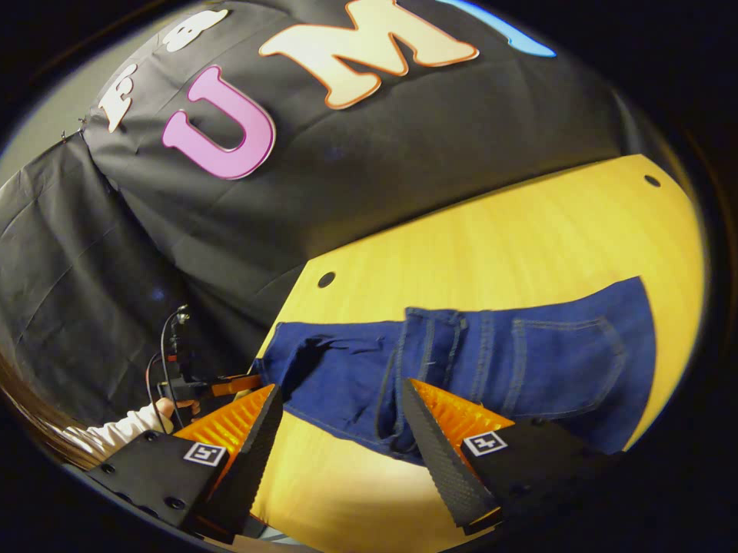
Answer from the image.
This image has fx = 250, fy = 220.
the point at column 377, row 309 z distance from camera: 17.6 in
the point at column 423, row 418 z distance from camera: 3.9 in
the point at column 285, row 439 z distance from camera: 12.5 in
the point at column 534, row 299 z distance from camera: 10.9 in
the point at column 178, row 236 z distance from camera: 24.7 in
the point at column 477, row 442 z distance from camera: 2.7 in
